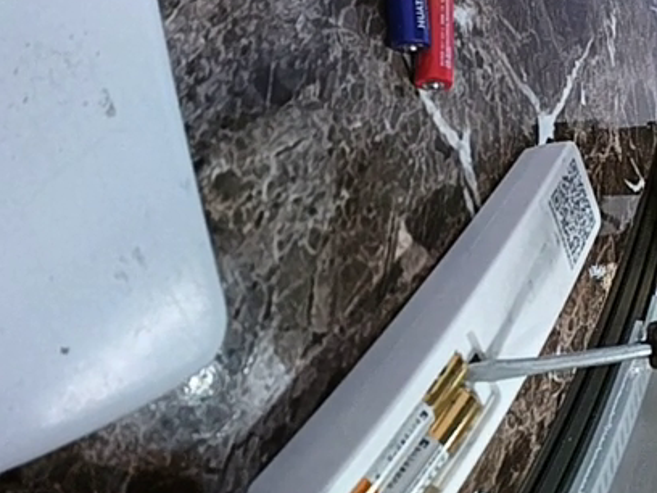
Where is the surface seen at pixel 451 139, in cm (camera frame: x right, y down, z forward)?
(3.5, -3.0, 15.4)

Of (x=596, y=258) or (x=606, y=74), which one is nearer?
(x=596, y=258)

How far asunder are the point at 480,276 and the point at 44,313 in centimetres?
10.1

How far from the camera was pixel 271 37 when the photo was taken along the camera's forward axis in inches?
4.18

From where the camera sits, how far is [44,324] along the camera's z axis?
59 millimetres

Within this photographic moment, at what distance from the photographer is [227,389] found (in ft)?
0.330

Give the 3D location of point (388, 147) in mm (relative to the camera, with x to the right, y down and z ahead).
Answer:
(15, -24, 133)

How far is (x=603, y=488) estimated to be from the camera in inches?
11.23

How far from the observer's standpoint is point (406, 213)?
0.138m

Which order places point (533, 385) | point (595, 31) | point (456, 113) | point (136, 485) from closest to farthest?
point (136, 485), point (456, 113), point (533, 385), point (595, 31)

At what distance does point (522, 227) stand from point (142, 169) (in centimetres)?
10.7

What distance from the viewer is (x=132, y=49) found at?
0.067 meters

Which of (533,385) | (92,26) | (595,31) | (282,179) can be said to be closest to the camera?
(92,26)

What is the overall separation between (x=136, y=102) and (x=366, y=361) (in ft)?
0.255

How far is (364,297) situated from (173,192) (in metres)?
0.066

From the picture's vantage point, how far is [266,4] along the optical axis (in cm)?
10.5

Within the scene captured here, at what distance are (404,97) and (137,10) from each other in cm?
8.4

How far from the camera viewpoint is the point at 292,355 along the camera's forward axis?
0.368 feet

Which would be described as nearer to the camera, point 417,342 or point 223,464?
point 223,464

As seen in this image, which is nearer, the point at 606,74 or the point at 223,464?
the point at 223,464

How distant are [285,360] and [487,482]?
4.36 inches

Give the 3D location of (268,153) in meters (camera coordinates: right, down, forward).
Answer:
(-0.012, -0.018, 0.106)

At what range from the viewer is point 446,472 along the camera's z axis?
11.8 cm
